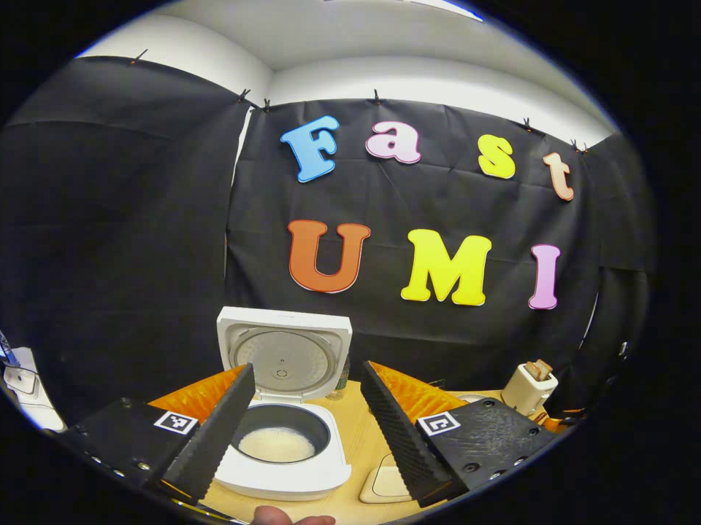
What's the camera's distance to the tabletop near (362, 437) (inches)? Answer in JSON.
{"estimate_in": 16.1}
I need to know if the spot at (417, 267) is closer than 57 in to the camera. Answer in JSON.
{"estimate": true}
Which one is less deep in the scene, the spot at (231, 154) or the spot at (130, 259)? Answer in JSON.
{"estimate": "spot at (130, 259)"}
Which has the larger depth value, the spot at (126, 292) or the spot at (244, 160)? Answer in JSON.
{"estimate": "spot at (244, 160)"}
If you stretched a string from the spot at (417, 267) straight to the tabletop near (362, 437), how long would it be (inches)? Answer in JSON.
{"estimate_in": 24.5}
